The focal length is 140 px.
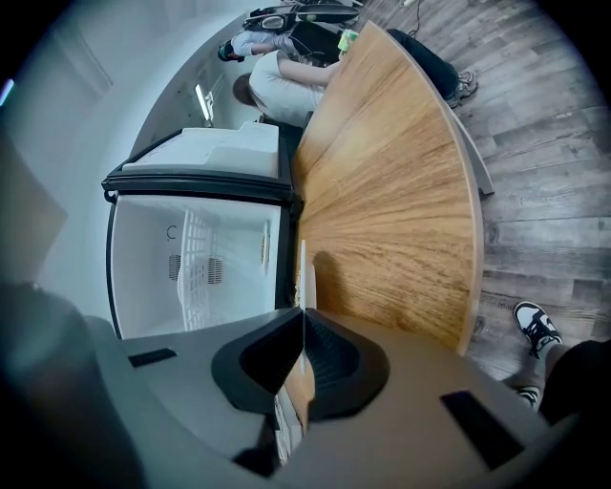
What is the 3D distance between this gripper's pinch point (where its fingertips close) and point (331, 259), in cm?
8.6

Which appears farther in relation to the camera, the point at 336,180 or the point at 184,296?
the point at 184,296

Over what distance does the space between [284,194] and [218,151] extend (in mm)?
157

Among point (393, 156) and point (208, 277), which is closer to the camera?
point (393, 156)

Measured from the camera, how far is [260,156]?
0.821ft

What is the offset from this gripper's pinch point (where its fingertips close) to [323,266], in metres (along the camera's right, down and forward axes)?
(0.031, -0.017, 0.092)

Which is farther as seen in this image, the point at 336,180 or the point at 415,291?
the point at 336,180

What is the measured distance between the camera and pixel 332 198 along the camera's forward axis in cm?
18.5

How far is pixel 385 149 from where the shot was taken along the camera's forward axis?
3.86 inches

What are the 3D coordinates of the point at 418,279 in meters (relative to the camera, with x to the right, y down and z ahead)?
(0.067, 0.023, 0.071)

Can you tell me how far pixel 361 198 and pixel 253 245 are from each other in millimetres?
435

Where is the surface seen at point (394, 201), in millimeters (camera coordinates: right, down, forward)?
(64, -29, 92)

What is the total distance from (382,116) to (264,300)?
54.0 centimetres

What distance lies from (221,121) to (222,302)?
546.7cm

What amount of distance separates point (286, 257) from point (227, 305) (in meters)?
0.327

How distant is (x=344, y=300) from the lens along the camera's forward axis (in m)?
0.142

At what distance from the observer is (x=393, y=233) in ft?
0.303

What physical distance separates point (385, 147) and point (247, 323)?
165 mm

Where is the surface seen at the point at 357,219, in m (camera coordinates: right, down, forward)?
(0.050, -0.021, 0.134)

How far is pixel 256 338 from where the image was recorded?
0.206ft

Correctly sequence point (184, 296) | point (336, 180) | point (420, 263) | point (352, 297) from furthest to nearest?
point (184, 296) > point (336, 180) > point (352, 297) > point (420, 263)

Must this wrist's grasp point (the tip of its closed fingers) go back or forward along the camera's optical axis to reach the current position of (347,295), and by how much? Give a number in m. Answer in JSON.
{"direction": "forward", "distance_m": 0.030}

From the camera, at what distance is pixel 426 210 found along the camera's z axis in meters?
0.069

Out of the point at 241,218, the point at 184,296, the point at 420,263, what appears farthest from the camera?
the point at 241,218

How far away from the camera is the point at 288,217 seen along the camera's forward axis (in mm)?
319

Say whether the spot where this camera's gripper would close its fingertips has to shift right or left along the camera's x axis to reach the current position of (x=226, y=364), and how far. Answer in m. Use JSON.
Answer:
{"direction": "left", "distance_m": 0.023}

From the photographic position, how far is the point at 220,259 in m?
0.453
